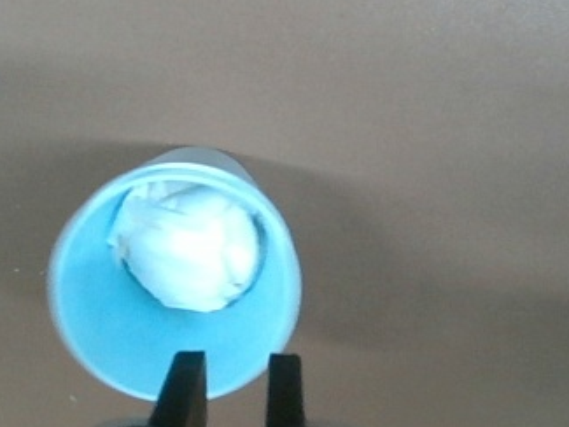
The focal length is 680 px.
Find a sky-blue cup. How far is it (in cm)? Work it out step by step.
Location: (119, 329)
Edges: (121, 175), (229, 391)
Apparent size = sqrt((229 - 121)^2 + (391 - 175)^2) = 241 px
True size ≈ 8.0 cm
Distance = focal length * true size / apparent size = 680 * 8.0 / 241 = 22.6 cm
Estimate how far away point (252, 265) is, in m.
0.26
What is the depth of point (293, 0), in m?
0.29
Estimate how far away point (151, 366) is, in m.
0.24
